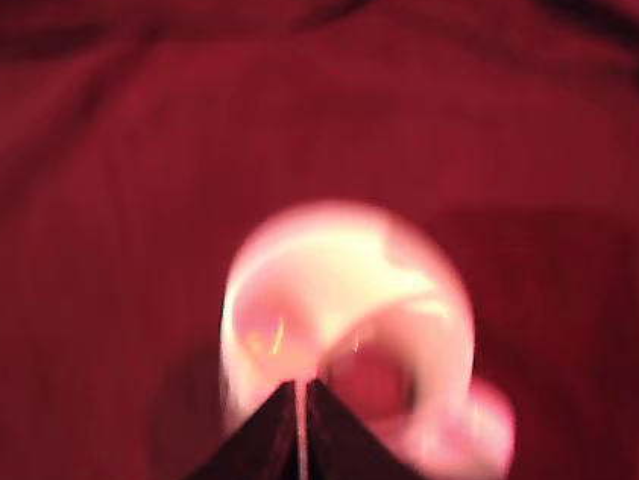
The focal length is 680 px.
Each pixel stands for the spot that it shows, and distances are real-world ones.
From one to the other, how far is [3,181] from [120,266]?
6.7 centimetres

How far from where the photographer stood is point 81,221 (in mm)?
305

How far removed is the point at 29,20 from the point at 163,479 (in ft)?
0.779

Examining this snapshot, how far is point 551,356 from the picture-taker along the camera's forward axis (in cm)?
32.1

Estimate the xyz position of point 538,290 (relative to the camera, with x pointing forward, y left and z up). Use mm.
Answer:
(337, -104, -25)

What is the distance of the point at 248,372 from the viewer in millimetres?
214

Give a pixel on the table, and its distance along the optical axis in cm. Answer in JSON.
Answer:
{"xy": [9, 214], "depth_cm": 29.7}

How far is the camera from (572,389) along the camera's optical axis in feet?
1.030

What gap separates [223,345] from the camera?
8.22 inches

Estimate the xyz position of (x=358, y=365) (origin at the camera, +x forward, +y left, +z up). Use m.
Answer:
(0.250, -0.014, -0.046)

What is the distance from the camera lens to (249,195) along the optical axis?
0.331 metres

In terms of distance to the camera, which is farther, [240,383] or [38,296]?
[38,296]

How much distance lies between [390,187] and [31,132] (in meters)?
0.177

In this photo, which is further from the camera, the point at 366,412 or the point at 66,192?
the point at 66,192

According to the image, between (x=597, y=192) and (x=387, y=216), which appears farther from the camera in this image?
(x=597, y=192)

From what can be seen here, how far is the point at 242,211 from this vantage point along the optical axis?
0.326 m

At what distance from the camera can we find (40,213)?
0.302m

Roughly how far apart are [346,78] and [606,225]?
6.17 inches
